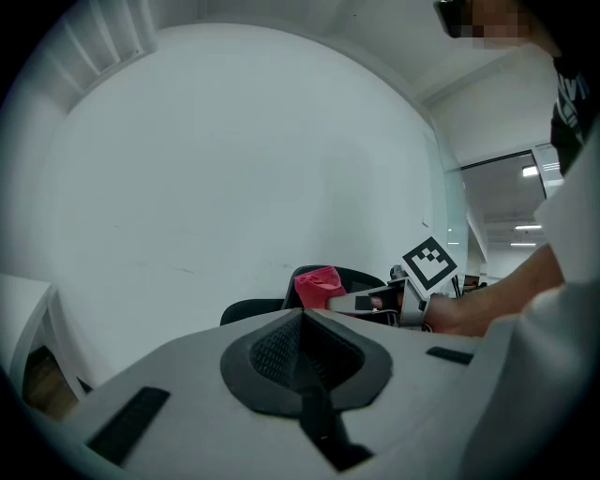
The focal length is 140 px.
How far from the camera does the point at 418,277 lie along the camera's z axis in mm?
133

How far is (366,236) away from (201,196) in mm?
567

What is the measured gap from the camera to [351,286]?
34.7 centimetres

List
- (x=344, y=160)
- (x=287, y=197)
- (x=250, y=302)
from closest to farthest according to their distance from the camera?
(x=250, y=302), (x=287, y=197), (x=344, y=160)

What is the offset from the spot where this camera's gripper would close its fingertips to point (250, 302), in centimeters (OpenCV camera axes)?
(-12.4, 9.3, 19.0)

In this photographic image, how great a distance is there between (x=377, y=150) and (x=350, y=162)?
0.221m

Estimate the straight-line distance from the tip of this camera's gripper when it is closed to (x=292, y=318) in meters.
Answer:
0.024

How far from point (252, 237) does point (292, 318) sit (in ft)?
1.056

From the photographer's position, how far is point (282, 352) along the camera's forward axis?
76 millimetres

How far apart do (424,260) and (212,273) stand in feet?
1.452

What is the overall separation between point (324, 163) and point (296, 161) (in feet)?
0.348

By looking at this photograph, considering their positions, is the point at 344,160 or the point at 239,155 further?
the point at 344,160

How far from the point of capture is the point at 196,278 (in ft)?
1.062

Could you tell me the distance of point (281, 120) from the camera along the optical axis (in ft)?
1.355

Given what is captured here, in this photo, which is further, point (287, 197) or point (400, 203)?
point (400, 203)

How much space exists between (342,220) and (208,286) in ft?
1.526

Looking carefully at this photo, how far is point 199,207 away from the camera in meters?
0.332

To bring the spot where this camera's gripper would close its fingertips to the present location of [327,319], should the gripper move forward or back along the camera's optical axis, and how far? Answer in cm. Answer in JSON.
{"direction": "back", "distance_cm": 2.0}

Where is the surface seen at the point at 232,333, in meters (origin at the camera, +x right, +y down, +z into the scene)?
(-0.040, 0.054, 0.067)

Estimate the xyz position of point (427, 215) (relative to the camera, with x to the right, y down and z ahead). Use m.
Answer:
(0.799, -0.152, 0.711)

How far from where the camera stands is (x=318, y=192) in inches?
17.82

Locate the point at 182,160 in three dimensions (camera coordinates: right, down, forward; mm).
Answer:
(-348, -231, 310)

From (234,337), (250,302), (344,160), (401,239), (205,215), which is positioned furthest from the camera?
(401,239)

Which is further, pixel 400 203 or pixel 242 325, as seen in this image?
pixel 400 203

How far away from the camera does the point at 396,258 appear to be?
58.2cm

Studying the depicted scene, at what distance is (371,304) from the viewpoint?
0.168 metres

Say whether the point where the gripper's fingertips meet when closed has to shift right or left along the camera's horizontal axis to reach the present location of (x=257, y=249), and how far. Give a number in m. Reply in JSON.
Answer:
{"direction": "left", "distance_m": 0.130}
